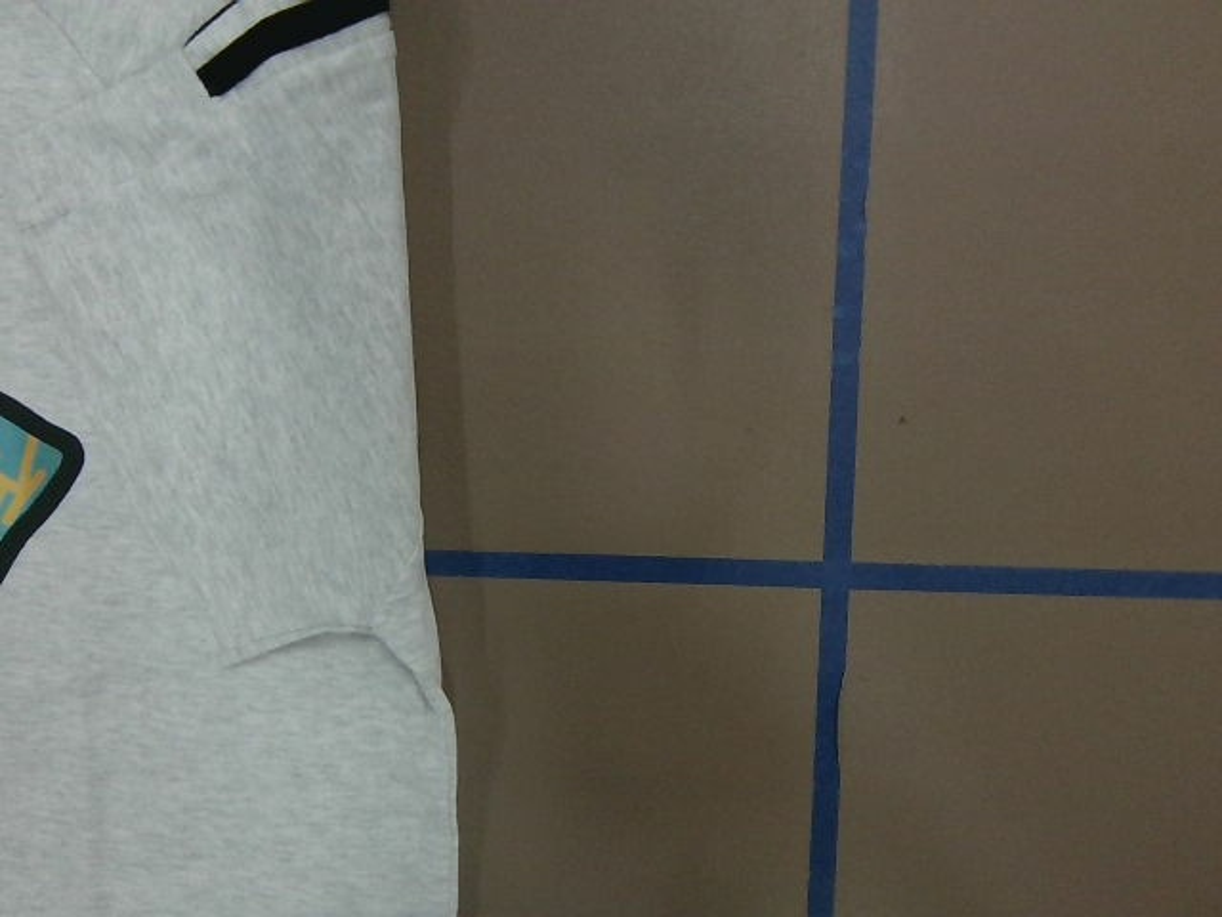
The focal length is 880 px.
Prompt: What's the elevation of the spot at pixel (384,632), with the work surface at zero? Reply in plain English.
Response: The spot at pixel (384,632) is 1.6 cm above the work surface.

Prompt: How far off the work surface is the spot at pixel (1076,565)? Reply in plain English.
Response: Relative to the work surface, the height of the spot at pixel (1076,565) is 0.0 cm.

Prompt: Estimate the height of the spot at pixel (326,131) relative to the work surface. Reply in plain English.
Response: The spot at pixel (326,131) is 2.1 cm above the work surface.

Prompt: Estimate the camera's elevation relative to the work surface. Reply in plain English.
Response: The camera is 32.1 cm above the work surface.

